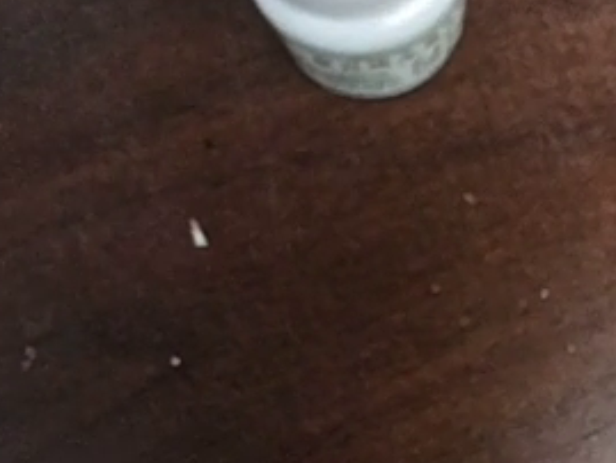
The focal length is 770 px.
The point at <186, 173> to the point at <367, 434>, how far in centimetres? 5.3 cm
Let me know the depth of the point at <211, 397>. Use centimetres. 12.8 cm
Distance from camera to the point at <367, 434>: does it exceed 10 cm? yes
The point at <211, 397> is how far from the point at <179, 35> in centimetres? 6.2 cm
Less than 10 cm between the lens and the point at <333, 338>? no
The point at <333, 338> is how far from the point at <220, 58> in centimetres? 5.1 cm
